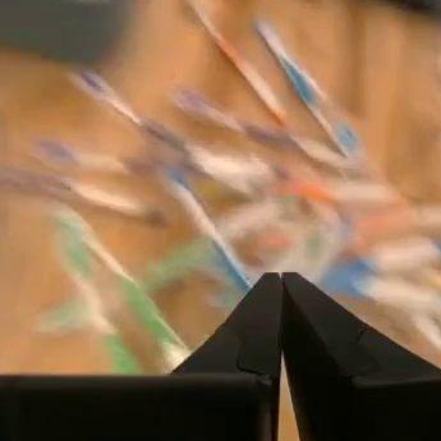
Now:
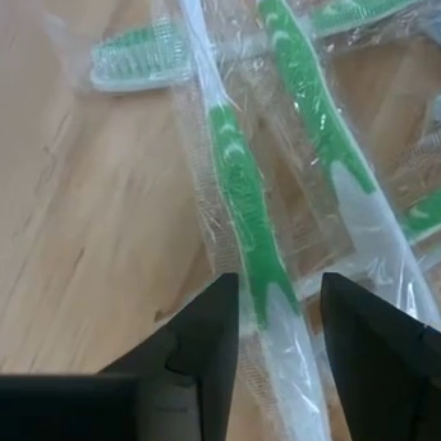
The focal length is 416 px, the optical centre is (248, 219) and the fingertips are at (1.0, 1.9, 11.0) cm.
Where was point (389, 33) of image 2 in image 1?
[180, 280]
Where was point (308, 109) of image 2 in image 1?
[148, 321]
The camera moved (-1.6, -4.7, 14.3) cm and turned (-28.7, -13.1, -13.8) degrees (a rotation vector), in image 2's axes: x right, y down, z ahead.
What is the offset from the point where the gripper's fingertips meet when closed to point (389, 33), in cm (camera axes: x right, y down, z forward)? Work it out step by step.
Match in image 1: (180, 280)
Lens distortion: small
Corrected for the turn = (180, 280) rotated by (28.7, 13.1, 13.8) degrees = (289, 59)
Parallax in x = 289 - 389 = -100 px
Pixels from centre = 289 - 248 = 41 px
Depth = (focal length * move right - pixels from centre * move ahead) / parallax = (416 * (-1.6) - 41 * 14.3) / (-100) = (-665.6 - 586.3) / (-100) = -1251.9 / (-100) = 12.5 cm
Right of the camera = (x - centre x) * depth / focal length = (389 - 248) * 12.5 / 416 = 4.2 cm
Down from the camera = (y - centre y) * depth / focal length = (33 - 219) * 12.5 / 416 = -5.6 cm
From the fingertips = (right, down, depth) - fingertips = (4.2, -5.6, 12.5) - (1.0, 1.9, 11.0) = (3.2, -7.5, 1.5) cm
Between the fingers? no
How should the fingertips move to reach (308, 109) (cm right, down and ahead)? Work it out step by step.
Match in image 1: (148, 321)
Lens distortion: small
Corrected for the turn = (148, 321) rotated by (28.7, 13.1, 13.8) degrees = (250, 94)
Parallax in x = 250 - 308 = -58 px
Pixels from centre = 250 - 248 = 2 px
Depth = (focal length * move right - pixels from centre * move ahead) / parallax = (416 * (-1.6) - 2 * 14.3) / (-58) = (-665.6 - 28.6) / (-58) = -694.2 / (-58) = 12.0 cm
Right of the camera = (x - centre x) * depth / focal length = (308 - 248) * 12.0 / 416 = 1.7 cm
Down from the camera = (y - centre y) * depth / focal length = (109 - 219) * 12.0 / 416 = -3.2 cm
From the fingertips = (right, down, depth) - fingertips = (1.7, -3.2, 12.0) - (1.0, 1.9, 11.0) = (0.7, -5.1, 1.0) cm
Between the fingers? no
